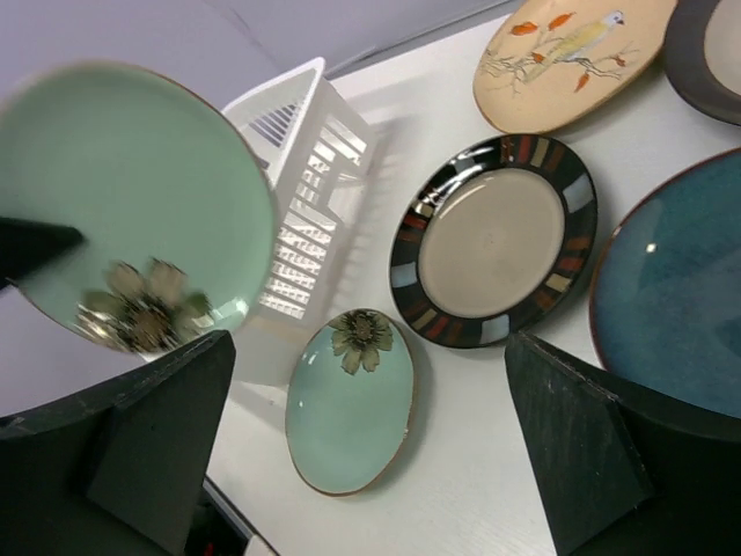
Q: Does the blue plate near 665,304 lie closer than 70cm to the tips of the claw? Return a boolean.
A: true
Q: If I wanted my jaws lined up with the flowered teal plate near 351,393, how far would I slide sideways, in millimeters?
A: left by 18
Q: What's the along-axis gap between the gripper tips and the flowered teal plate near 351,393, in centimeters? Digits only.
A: 15
